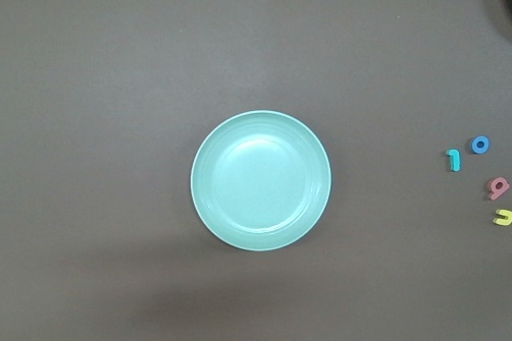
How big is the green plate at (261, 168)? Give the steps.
Actual size ≈ 19.7 cm
Edges: (191, 180), (330, 180)
Size in pixels = 330 - 191 = 139 px
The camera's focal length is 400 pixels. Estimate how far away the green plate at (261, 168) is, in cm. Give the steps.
Depth = focal length · actual size / size in pixels = 400 · 19.7 / 139 = 56.7 cm
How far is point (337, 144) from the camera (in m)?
0.574
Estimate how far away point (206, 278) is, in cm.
60.2
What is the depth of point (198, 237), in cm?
59.1
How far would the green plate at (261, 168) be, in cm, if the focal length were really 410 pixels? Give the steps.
Depth = focal length · actual size / size in pixels = 410 · 19.7 / 139 = 58.1 cm
